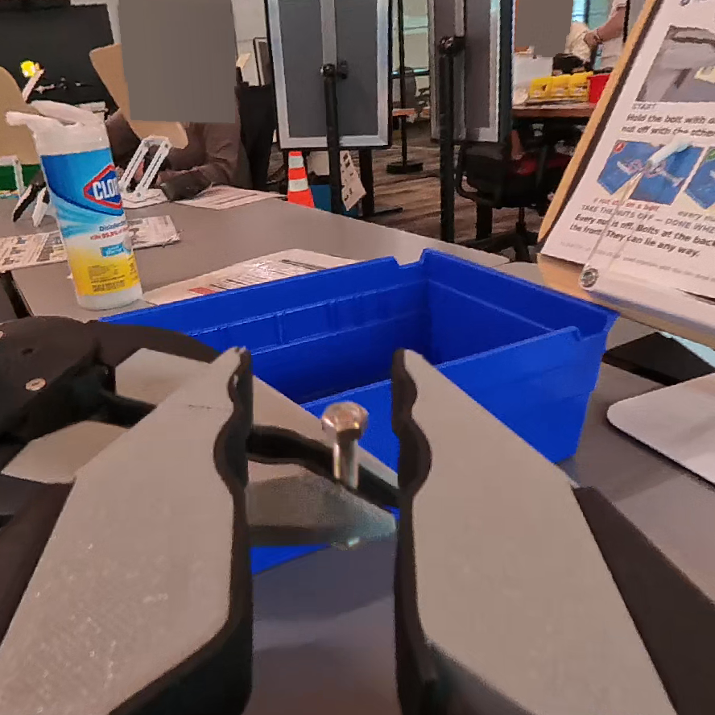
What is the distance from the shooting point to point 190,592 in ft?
0.241

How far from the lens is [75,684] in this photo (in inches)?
2.46

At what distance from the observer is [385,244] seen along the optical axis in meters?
1.017

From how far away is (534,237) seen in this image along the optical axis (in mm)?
3387

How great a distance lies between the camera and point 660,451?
0.437 metres

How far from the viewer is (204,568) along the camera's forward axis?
7.7cm

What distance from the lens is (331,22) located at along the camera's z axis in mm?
1361

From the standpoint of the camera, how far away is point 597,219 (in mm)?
429
